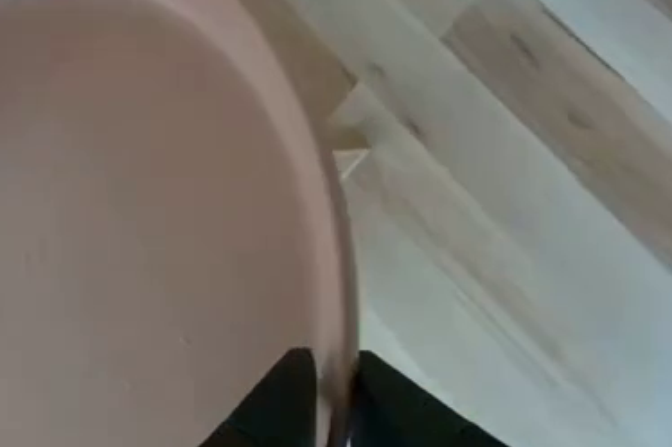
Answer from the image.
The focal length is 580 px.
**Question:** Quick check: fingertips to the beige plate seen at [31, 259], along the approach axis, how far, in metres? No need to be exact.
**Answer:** 0.04 metres

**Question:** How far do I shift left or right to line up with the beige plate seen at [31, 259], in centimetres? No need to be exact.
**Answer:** Left 7 centimetres

